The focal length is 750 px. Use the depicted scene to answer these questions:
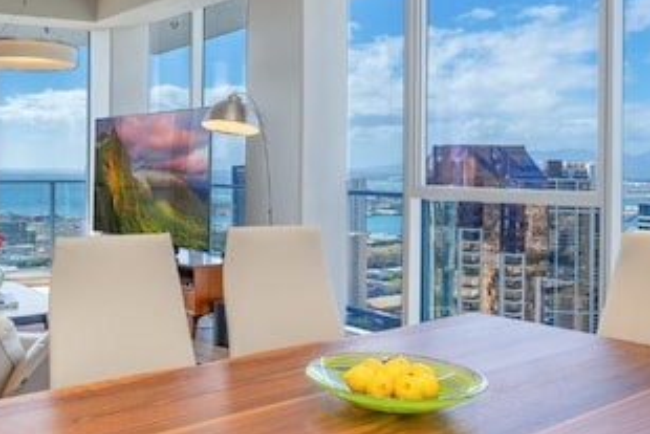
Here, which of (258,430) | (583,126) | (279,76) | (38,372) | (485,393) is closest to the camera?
(258,430)

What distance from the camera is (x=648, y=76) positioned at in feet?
12.8

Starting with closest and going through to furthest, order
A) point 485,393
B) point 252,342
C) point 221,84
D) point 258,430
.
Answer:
point 258,430 < point 485,393 < point 252,342 < point 221,84

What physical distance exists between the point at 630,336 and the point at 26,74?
5953mm

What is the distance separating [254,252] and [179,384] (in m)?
0.82

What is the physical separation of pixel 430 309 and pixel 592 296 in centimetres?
104

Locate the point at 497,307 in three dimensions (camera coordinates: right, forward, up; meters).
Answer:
(0.96, 4.54, -0.52)

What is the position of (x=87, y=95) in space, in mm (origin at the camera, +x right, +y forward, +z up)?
(-2366, 7208, 1218)

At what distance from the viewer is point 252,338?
250 cm

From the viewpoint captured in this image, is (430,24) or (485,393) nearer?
(485,393)

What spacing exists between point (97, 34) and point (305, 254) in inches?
209

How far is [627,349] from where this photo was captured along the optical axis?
2.38 meters

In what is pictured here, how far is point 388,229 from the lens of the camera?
16.4 feet

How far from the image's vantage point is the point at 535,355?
88.1 inches

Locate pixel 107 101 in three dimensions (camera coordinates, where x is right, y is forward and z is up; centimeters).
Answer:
(-215, 720, 115)

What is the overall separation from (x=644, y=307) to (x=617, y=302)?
0.09 meters

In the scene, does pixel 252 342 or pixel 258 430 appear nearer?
pixel 258 430

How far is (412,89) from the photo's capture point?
4.84m

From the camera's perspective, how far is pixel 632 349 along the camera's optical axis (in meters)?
2.39

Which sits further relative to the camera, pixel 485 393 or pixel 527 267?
pixel 527 267

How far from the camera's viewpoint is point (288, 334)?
2.58 m

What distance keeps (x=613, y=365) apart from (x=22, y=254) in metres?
6.09

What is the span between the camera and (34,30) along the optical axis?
6.81 m
